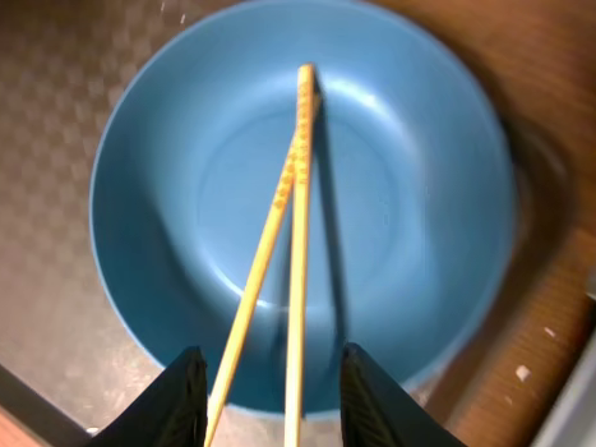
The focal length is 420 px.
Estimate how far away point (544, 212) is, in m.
0.218
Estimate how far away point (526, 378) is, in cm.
21.8
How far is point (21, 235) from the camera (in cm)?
28.0
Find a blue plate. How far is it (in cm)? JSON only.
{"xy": [406, 256], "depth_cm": 22.3}
